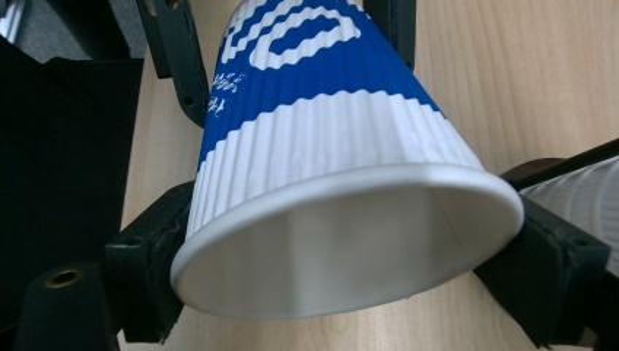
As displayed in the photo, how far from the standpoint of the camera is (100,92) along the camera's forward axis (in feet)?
0.888

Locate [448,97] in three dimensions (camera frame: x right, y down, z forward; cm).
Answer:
(9.8, -5.4, 22.0)

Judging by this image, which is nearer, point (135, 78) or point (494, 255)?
point (494, 255)

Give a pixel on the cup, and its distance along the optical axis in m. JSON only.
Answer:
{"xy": [321, 146], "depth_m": 0.049}

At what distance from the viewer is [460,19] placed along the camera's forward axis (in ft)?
0.778

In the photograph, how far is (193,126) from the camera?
0.687 ft

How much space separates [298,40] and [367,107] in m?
0.026

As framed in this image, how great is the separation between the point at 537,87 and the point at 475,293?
0.151 metres

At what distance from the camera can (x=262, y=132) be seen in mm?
55

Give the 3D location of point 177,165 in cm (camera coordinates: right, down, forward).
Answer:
(-8.4, -0.6, 20.2)

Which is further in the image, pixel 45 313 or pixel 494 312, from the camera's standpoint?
pixel 494 312

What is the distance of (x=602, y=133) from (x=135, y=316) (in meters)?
0.284

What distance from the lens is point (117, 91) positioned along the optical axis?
28.5 centimetres

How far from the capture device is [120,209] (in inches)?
8.71

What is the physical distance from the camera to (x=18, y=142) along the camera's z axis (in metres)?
0.199

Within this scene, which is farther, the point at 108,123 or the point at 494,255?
the point at 108,123

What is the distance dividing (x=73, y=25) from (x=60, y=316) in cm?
46.4

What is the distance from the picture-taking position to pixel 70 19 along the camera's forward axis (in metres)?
0.375
